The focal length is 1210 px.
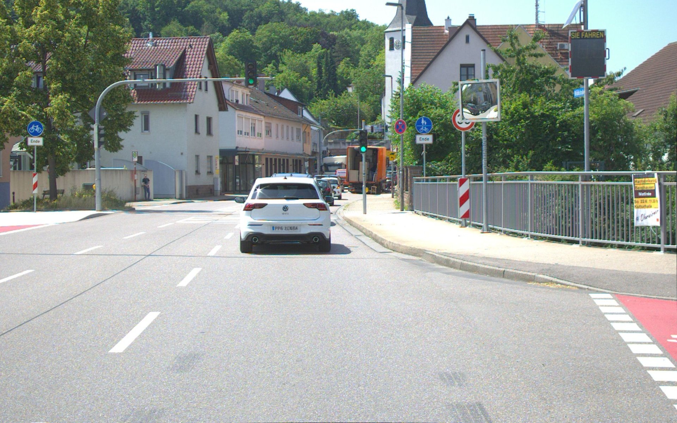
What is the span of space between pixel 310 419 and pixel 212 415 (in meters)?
0.63

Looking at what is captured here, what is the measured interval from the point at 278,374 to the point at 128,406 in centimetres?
157

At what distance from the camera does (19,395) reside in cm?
853

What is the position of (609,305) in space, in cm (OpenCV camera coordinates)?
(314, 112, 1390)

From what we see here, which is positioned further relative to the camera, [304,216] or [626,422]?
[304,216]

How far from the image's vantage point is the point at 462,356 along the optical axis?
1025 centimetres

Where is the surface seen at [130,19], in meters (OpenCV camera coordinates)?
(-9.03, -8.21, 53.09)

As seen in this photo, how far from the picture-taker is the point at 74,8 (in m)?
51.6

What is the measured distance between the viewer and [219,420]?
779cm

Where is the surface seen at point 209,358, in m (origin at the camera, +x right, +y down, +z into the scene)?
(-1.07, 1.26, 10.14)

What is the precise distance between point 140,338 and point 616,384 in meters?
4.61

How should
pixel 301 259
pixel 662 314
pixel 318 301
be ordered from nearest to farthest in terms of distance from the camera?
pixel 662 314 → pixel 318 301 → pixel 301 259

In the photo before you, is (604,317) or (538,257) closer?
(604,317)

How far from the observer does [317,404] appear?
26.9 ft

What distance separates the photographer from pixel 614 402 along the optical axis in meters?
8.34

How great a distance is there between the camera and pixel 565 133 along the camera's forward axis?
157 ft

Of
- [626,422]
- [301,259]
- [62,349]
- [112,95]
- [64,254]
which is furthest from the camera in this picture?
[112,95]

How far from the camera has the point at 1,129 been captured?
50.5 metres

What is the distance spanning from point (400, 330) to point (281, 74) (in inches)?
1426

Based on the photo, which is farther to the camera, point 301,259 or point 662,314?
point 301,259

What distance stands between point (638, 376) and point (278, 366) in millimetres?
2844

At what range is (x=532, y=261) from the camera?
723 inches

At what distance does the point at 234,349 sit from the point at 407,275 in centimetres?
733
